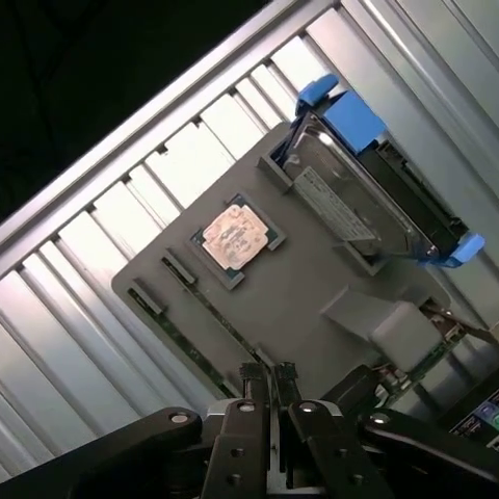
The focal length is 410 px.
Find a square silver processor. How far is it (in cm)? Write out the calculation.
Position in the image: (235, 238)
Endpoints: (213, 257), (258, 216)
Apparent size = √((258 − 213)² + (257 − 216)²) = 61 px
True size ≈ 4.9 cm
Depth = focal length × true size / apparent size = 410 × 4.9 / 61 = 32.9 cm
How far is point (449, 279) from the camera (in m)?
0.360
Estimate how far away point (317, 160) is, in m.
0.232
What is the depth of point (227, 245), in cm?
33.3
